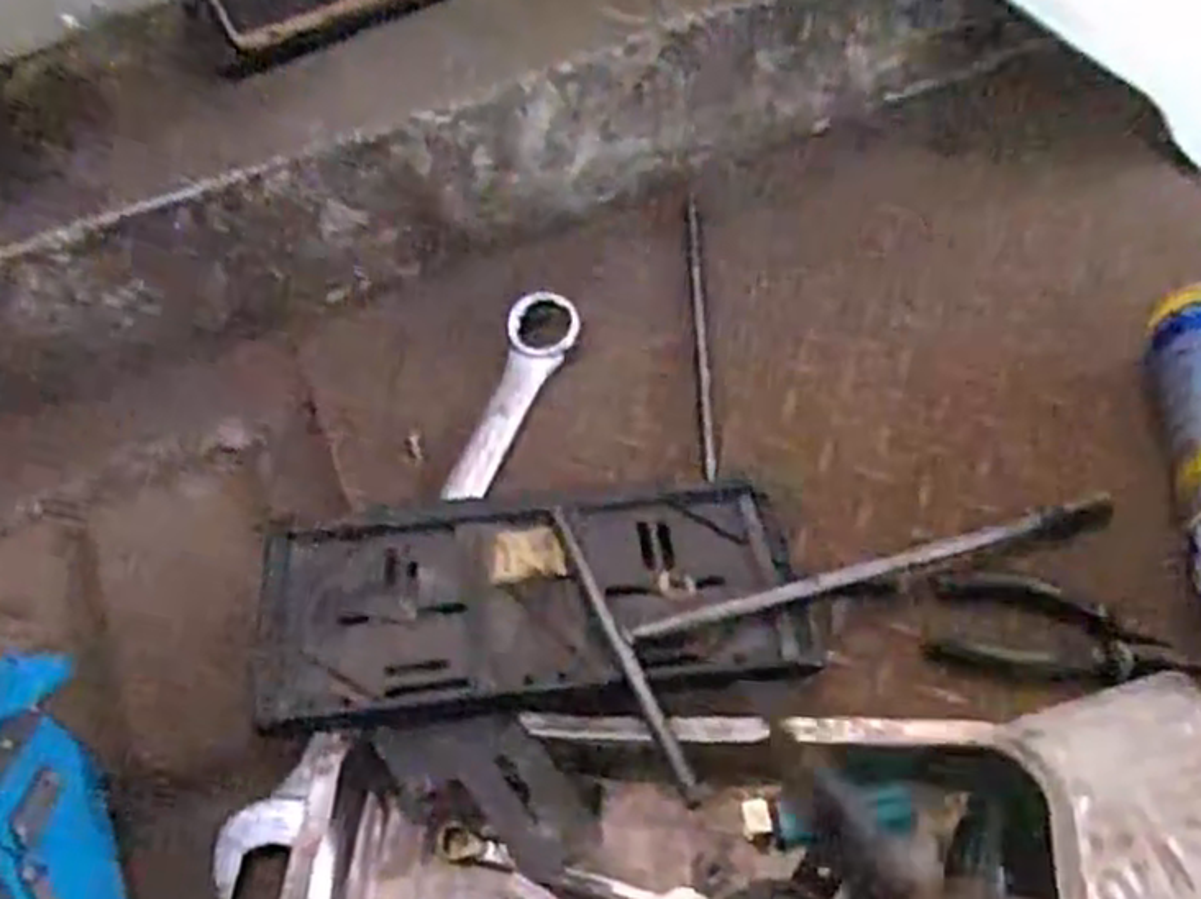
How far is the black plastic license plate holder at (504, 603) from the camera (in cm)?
61.8
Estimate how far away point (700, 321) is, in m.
0.747
